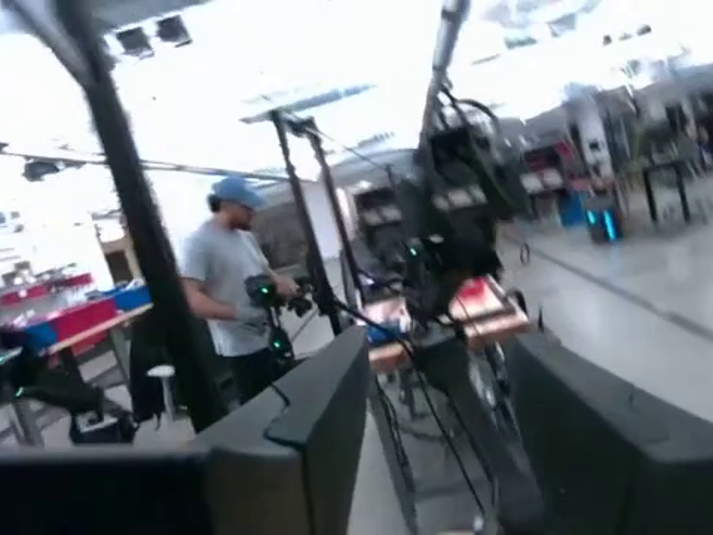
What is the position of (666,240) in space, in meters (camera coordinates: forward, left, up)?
(5.391, -3.664, 0.325)

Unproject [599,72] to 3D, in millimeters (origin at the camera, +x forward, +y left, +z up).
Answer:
(5470, -2887, 2326)

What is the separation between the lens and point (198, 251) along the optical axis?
2313mm

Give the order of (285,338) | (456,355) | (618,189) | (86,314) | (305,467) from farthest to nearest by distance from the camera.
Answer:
(618,189) → (86,314) → (285,338) → (456,355) → (305,467)

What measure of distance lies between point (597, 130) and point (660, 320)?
3248 mm

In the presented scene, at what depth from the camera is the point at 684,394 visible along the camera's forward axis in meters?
2.489

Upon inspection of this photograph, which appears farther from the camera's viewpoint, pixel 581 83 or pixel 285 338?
pixel 581 83

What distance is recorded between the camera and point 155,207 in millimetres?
633

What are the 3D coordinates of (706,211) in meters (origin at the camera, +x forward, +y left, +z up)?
(5.906, -4.578, 0.730)

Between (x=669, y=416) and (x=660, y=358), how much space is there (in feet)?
11.481

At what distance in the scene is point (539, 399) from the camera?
0.085 m

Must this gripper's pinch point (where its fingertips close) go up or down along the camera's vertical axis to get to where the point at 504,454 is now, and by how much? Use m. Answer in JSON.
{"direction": "down", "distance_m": 0.249}

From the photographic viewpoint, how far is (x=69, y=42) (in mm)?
583

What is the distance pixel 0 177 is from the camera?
14.000ft

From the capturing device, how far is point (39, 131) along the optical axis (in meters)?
3.558

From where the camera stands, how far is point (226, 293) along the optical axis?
2.298 m

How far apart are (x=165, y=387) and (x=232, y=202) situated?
4.526 ft

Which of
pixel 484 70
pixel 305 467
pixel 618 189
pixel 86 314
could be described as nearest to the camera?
pixel 305 467

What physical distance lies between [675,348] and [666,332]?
27.5cm

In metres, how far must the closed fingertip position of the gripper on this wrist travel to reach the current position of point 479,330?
1.875

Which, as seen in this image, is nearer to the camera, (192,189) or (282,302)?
(282,302)

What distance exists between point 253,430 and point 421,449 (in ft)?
8.024

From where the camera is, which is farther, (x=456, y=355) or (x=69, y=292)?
(x=69, y=292)

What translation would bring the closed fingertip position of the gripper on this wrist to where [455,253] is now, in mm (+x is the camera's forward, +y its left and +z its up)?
(422, -90, 33)

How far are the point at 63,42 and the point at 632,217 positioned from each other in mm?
6777

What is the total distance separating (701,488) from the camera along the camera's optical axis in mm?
46

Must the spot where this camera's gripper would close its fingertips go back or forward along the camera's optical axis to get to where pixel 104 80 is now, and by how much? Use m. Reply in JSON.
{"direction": "forward", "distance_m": 0.500}
